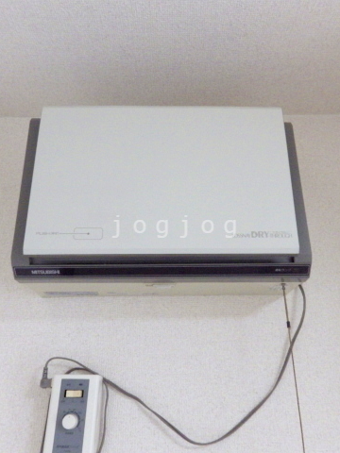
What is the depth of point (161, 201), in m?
0.472
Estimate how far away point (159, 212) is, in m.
0.472
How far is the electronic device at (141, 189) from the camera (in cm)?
53.5
